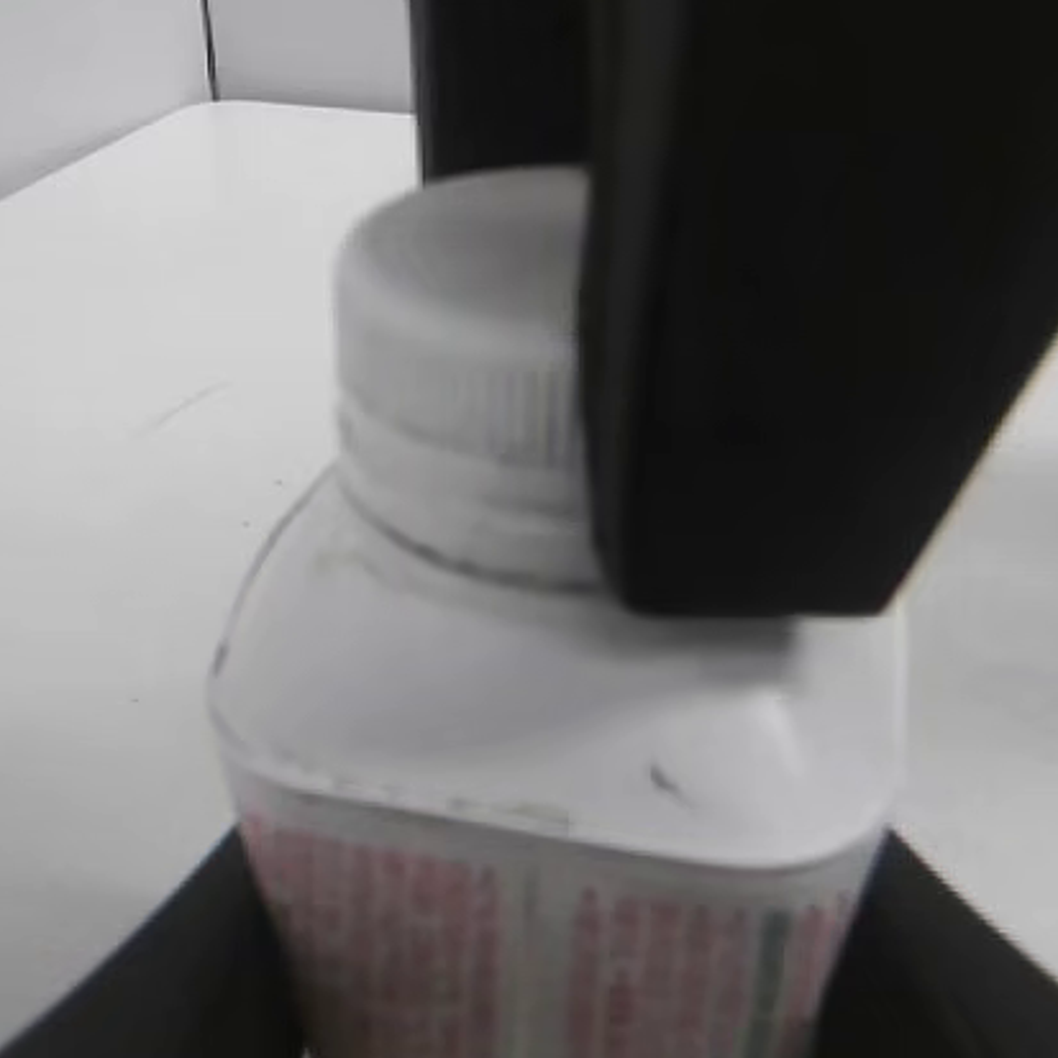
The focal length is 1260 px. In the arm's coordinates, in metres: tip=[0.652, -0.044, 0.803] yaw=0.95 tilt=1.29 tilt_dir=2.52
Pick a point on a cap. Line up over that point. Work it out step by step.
Cap: at (454, 347)
Spot straight below the gripper: (556, 906)
Gap right in the image ≈ -0.007 m
Gap up in the image ≈ 0.001 m
Image right, in the arm's axes = (cos(yaw), sin(yaw)) = (cos(0.95), sin(0.95)) = (0.582, 0.813)
Image up, in the arm's axes = (-sin(yaw), cos(yaw)) = (-0.813, 0.582)
Move = gap right * image right + gap up * image up = -0.007 * (0.582, 0.813) + 0.001 * (-0.813, 0.582) = (-0.005, -0.005) m
Goal = tip + move = (0.652, -0.044) + (-0.005, -0.005) = (0.647, -0.049) m
Length of the move = sqrt((-0.005)^2 + (-0.005)^2) = 0.007 m
Lined up before the move (within 0.02 m)? 0.007 < 0.02, so yes
